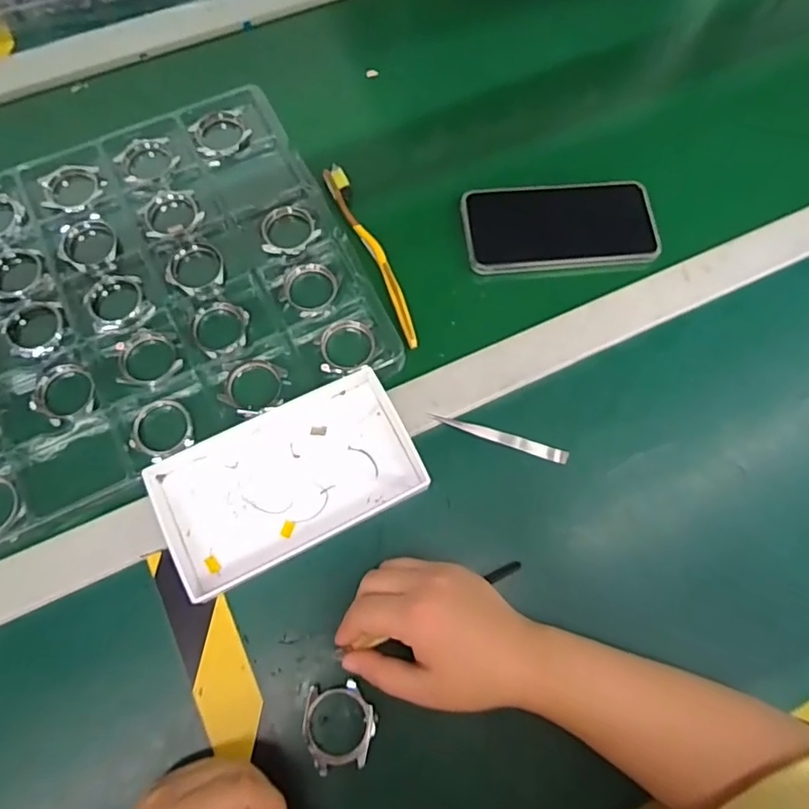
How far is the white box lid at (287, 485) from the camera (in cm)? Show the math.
Endpoints: (165, 541), (402, 421)
Physical size ~ 19.1 cm
Apparent size = sqrt((402 - 165)**2 + (541 - 421)**2) = 266 px
Focal length ~ 590 px
Distance from the camera = focal length * physical size / apparent size = 590 * 19.1 / 266 = 42.4 cm
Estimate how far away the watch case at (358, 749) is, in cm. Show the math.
Endpoints: (349, 679), (348, 764)
Physical size ~ 5.5 cm
Apparent size = sqrt((349 - 348)**2 + (764 - 679)**2) = 85 px
Distance from the camera = focal length * physical size / apparent size = 590 * 5.5 / 85 = 38.2 cm
